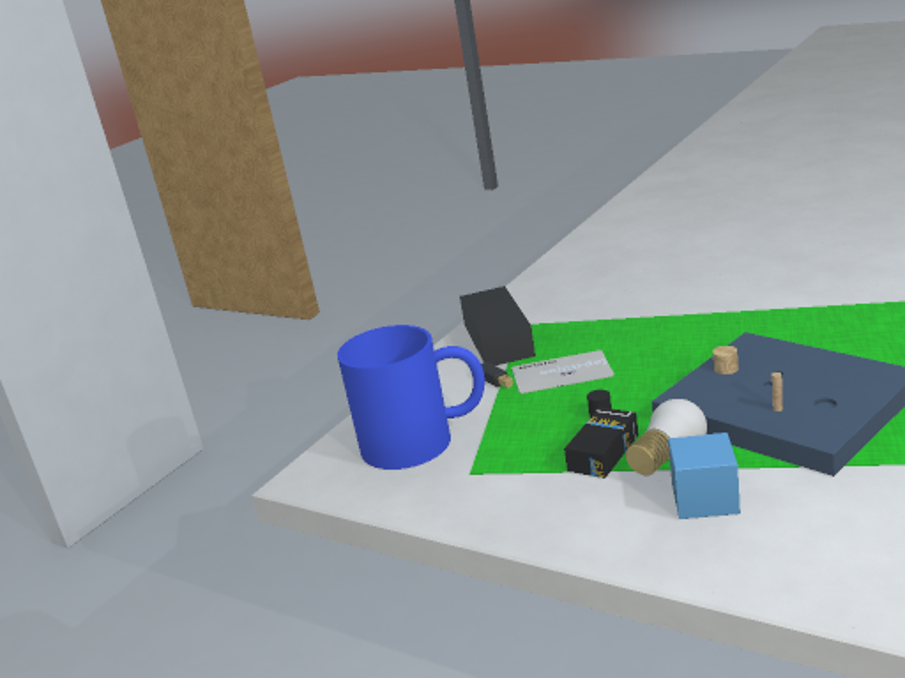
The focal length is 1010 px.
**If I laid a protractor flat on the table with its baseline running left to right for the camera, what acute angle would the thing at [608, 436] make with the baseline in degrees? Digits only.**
58

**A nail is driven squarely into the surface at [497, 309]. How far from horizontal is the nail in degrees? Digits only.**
90

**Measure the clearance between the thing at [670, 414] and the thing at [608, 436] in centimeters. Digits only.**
1.7

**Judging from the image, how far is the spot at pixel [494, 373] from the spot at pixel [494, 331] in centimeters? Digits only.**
5.1

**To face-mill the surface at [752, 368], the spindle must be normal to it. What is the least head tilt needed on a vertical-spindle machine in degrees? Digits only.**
0

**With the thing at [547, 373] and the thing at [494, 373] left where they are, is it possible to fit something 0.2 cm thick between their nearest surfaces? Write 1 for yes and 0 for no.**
1

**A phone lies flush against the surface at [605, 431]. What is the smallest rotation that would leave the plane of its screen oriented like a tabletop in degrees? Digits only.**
1

